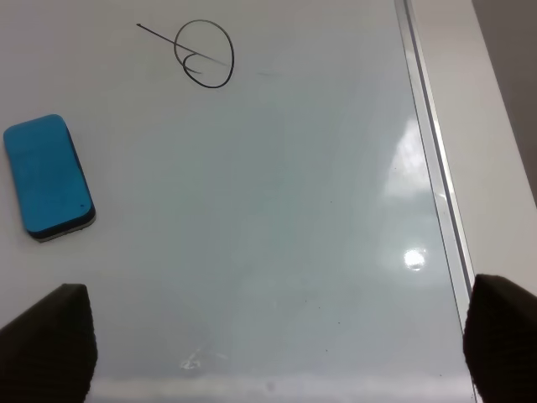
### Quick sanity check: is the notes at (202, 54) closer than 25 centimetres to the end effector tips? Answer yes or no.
no

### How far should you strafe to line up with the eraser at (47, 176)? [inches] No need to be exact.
From here, 7 inches left.

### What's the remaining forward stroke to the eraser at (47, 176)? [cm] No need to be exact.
Approximately 29 centimetres.

